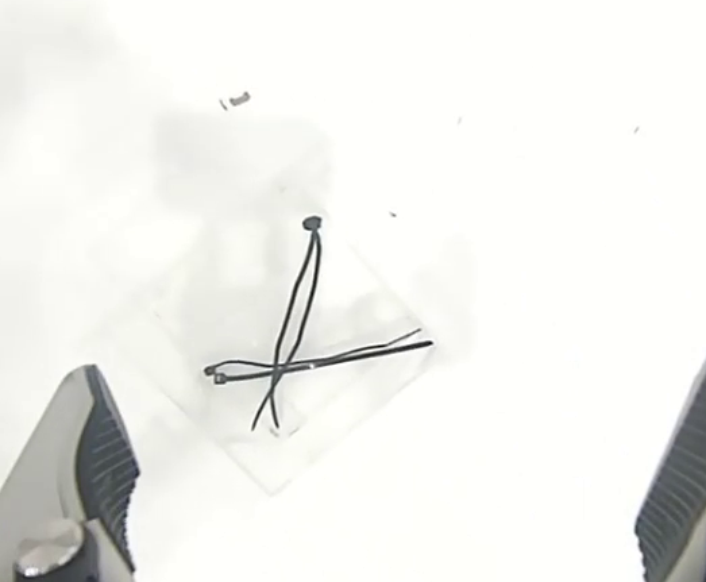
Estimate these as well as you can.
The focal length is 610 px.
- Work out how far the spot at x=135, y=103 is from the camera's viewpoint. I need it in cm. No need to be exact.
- 25 centimetres
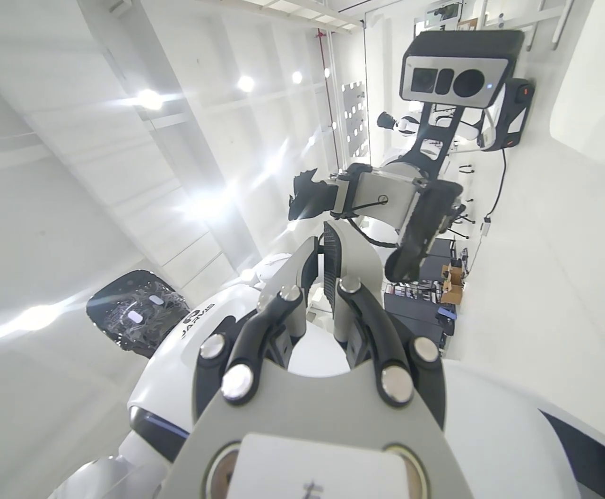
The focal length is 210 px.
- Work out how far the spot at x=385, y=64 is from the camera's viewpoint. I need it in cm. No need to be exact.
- 565 centimetres
